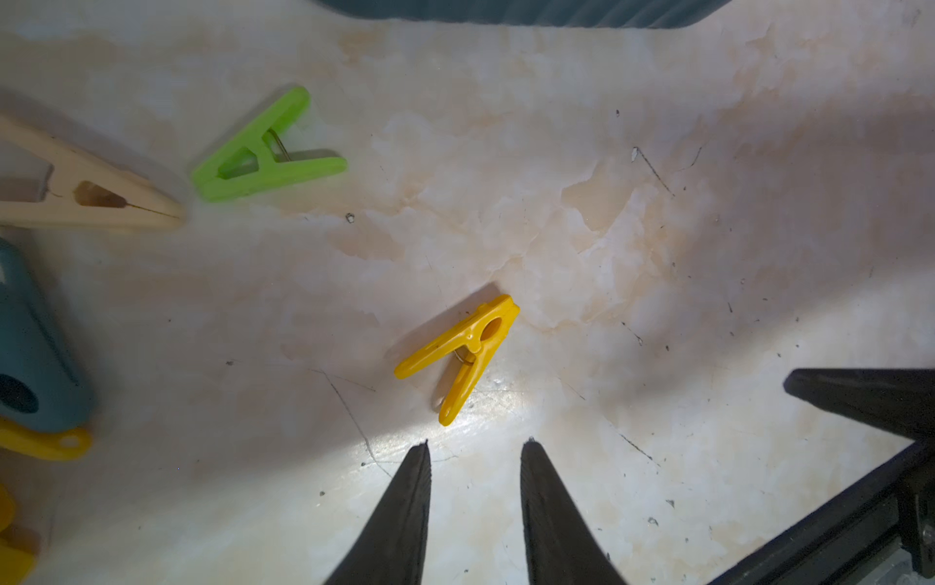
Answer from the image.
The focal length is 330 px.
remaining fingertip advance to the yellow clothespin at pixel (463, 356) = 47 mm.
lateral correction for the yellow clothespin at pixel (463, 356) = Left: 2 mm.
